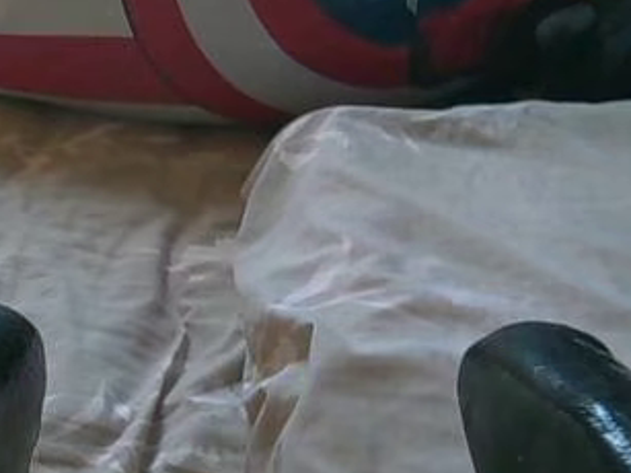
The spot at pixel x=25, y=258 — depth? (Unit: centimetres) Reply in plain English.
From where the picture was taken, the spot at pixel x=25, y=258 is about 63.8 cm away.
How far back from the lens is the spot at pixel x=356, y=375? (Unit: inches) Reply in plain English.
Looking through the camera, the spot at pixel x=356, y=375 is about 16.7 in away.
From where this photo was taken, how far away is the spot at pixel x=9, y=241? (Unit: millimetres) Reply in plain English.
The spot at pixel x=9, y=241 sits 652 mm from the camera.
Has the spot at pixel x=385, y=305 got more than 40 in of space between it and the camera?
no
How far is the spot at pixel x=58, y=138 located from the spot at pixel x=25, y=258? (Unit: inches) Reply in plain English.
The direct distance between the spot at pixel x=58, y=138 and the spot at pixel x=25, y=258 works out to 7.4 in.
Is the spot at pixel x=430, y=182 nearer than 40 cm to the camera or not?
no
